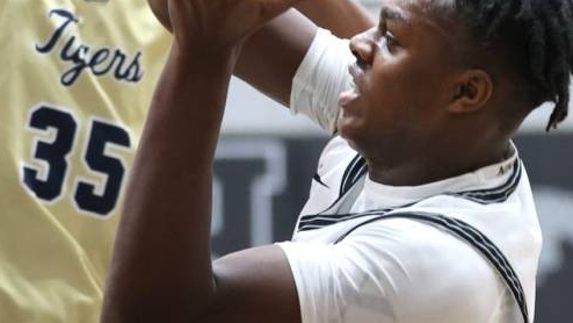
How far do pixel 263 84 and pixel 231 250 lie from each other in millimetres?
5386

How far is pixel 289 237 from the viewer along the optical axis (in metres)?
7.43

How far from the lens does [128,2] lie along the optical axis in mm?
3230

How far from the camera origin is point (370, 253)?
5.75 ft

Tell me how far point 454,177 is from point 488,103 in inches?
4.8

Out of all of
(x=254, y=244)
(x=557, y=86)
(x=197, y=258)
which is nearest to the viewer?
(x=197, y=258)

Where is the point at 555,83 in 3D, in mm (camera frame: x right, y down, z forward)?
(387, -113, 1908)

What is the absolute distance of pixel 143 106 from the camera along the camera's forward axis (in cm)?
319

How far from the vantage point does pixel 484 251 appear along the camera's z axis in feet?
5.94

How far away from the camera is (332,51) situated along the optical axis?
225 cm

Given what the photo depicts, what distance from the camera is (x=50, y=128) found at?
10.2 ft

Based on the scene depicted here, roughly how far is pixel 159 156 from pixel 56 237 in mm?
1534

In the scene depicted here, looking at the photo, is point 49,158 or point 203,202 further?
point 49,158

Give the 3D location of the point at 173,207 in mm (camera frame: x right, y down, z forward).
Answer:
(-135, 55, 1583)

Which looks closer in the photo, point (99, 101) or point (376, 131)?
point (376, 131)

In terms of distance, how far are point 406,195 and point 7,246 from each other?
137cm

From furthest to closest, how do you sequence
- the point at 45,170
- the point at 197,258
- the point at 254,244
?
the point at 254,244 → the point at 45,170 → the point at 197,258

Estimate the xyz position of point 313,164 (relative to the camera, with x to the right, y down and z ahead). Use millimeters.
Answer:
(158, 17, 7696)

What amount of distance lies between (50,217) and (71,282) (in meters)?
0.16

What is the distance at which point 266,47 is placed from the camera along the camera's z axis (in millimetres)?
2216

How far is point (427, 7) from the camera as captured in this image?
6.20ft

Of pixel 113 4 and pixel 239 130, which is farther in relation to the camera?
pixel 239 130

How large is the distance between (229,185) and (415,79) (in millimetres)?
5944
